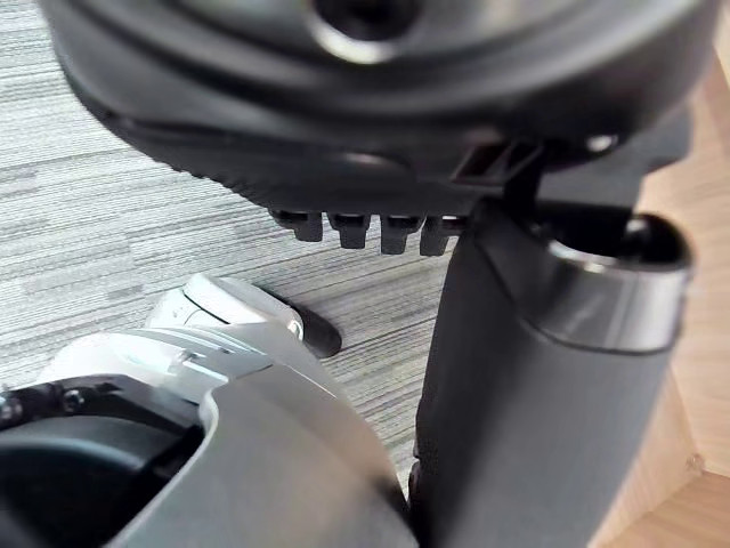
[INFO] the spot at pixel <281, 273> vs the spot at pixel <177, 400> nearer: the spot at pixel <177, 400>
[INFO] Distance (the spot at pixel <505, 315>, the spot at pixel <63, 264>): 65.5 centimetres
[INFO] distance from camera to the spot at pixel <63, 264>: 49.3 centimetres
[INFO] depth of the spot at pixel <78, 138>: 51.3 centimetres
